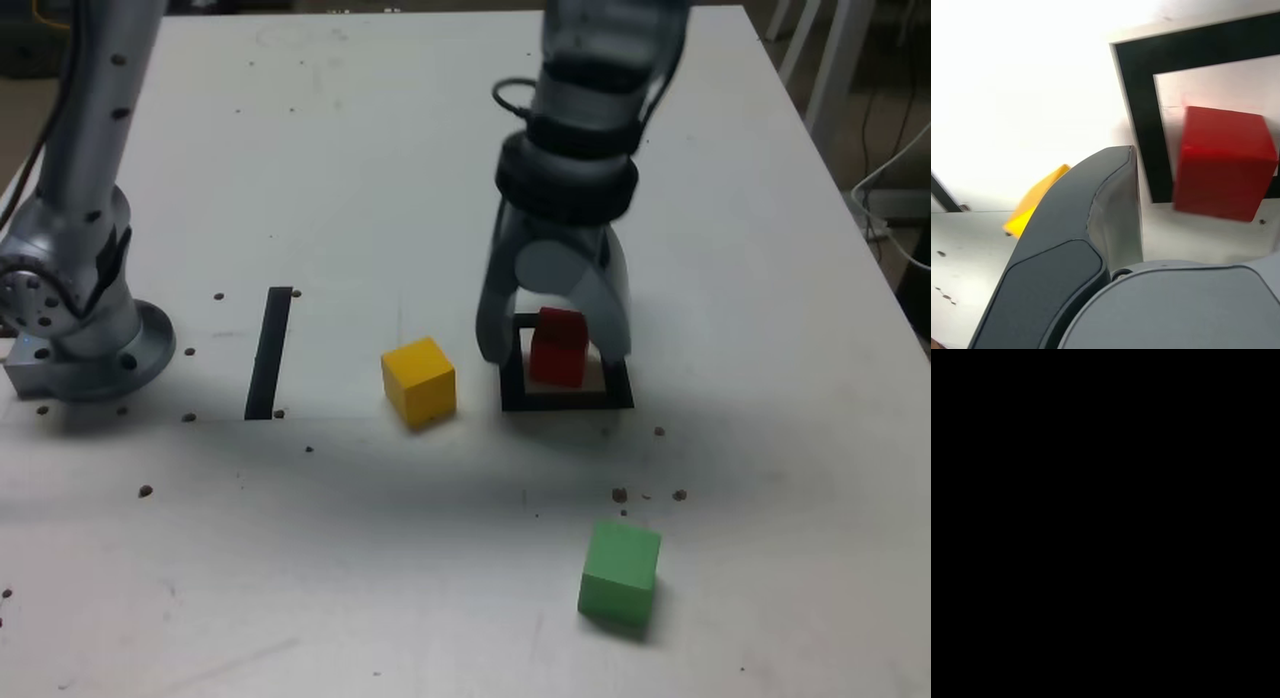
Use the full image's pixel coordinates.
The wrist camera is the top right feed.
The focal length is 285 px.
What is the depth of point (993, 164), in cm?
20.3
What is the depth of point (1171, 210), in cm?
19.9
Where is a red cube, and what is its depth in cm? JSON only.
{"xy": [1225, 162], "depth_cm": 12.0}
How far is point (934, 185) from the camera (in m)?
0.231
